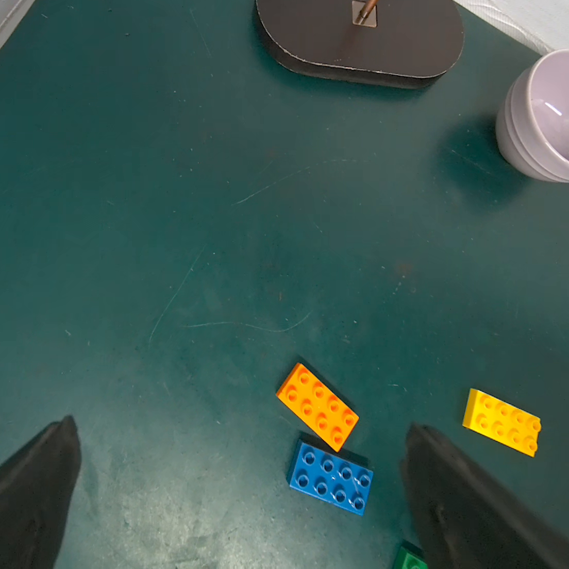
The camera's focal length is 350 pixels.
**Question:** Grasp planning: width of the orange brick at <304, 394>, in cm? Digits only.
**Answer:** 3.3

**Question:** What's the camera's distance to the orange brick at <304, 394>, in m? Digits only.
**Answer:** 0.289

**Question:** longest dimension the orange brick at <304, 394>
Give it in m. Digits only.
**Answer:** 0.067

